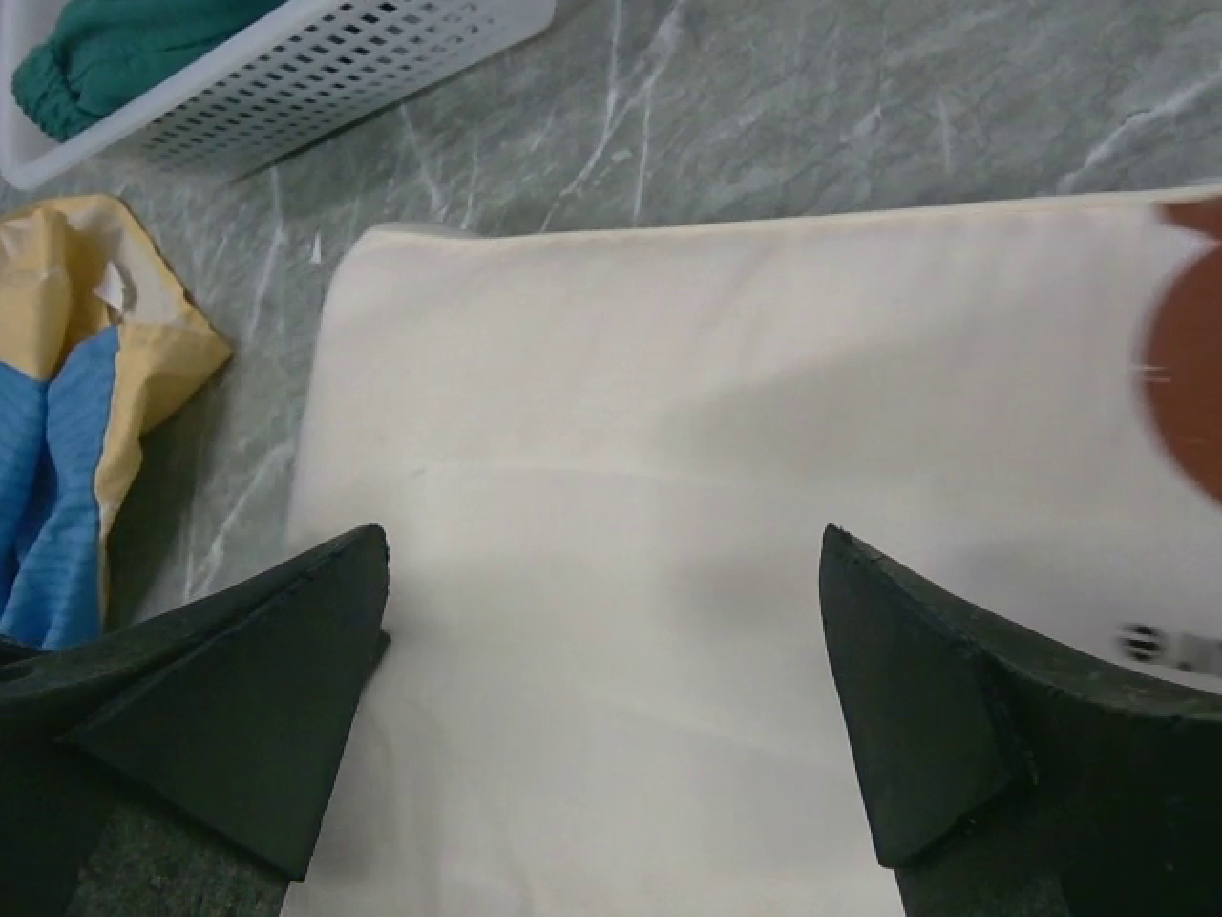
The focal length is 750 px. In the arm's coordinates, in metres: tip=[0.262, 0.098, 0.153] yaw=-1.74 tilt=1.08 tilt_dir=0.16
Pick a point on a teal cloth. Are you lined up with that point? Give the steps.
Teal cloth: pixel (111, 48)
Where the gripper would land, going straight down: (823, 545)
Error right in the picture ≈ -0.279 m
Error up in the picture ≈ 0.221 m
Picture right, in the arm's axes = (cos(yaw), sin(yaw)) = (cos(-1.74), sin(-1.74)) = (-0.168, -0.986)
Picture up, in the arm's axes = (-sin(yaw), cos(yaw)) = (0.986, -0.168)
Move = error right × picture right + error up × picture up = -0.279 × (-0.168, -0.986) + 0.221 × (0.986, -0.168) = (0.265, 0.238) m
New position = tip + move = (0.262, 0.098) + (0.265, 0.238) = (0.527, 0.336) m
Distance to move = √(0.265² + 0.238²) = 0.356 m
Lined up (within 0.02 m)? 0.356 ≥ 0.02, so no
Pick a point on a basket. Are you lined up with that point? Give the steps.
Basket: pixel (316, 65)
Where the gripper would land, going straight down: (823, 545)
Error right in the picture ≈ -0.202 m
Error up in the picture ≈ 0.214 m
Picture right, in the arm's axes = (cos(yaw), sin(yaw)) = (cos(-1.74), sin(-1.74)) = (-0.168, -0.986)
Picture up, in the arm's axes = (-sin(yaw), cos(yaw)) = (0.986, -0.168)
Move = error right × picture right + error up × picture up = -0.202 × (-0.168, -0.986) + 0.214 × (0.986, -0.168) = (0.245, 0.163) m
New position = tip + move = (0.262, 0.098) + (0.245, 0.163) = (0.507, 0.261) m
Distance to move = √(0.245² + 0.163²) = 0.294 m
Lined up (within 0.02 m)? 0.294 ≥ 0.02, so no
